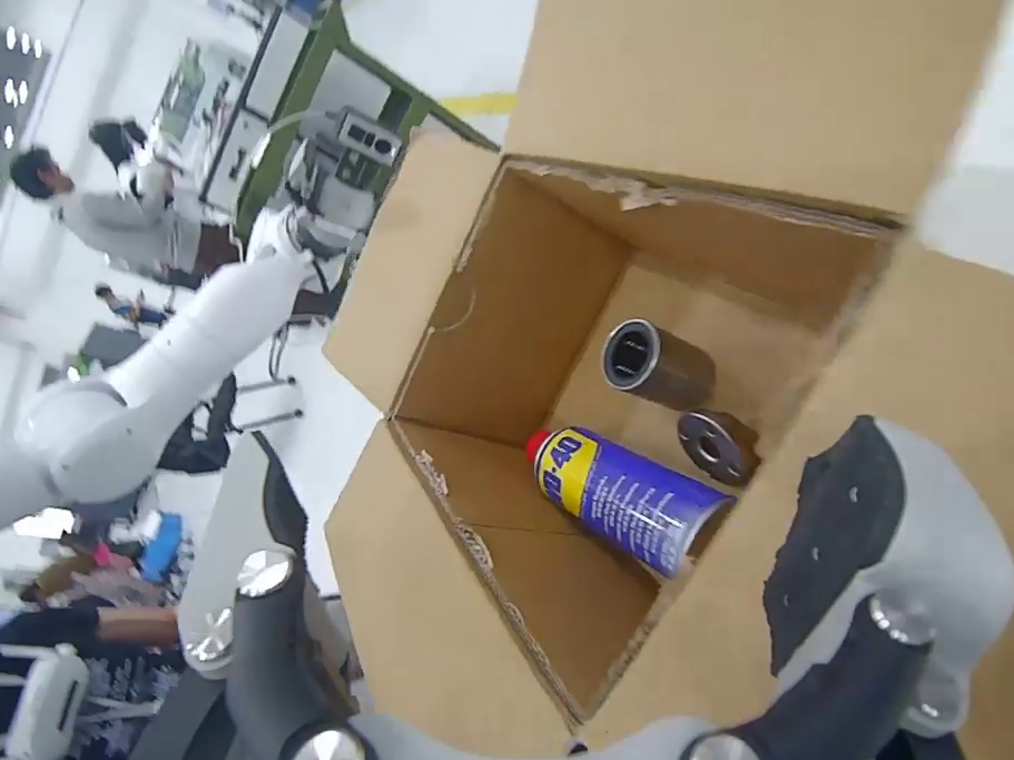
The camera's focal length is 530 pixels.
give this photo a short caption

open box with a can and metal parts

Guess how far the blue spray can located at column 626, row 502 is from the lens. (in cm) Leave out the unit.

34.6

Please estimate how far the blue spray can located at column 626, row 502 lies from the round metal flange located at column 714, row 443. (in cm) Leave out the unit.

7.0

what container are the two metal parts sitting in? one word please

box

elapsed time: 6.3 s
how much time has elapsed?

6.3 s

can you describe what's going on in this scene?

a gripper is held over an open cardboard box with a blue and yellow can and two metal parts inside. behind it there's a white robot arm and a few people in a bright, busy room. the view is tilted, so the background looks turned on its side.

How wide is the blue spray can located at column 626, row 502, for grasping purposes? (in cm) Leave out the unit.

6.5

